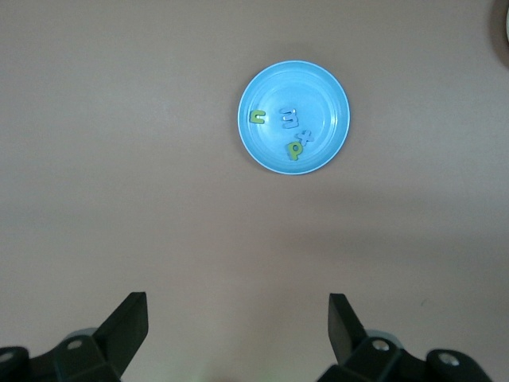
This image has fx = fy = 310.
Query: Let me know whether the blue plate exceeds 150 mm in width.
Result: yes
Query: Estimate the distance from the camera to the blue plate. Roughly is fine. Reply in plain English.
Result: I'd say 565 mm.
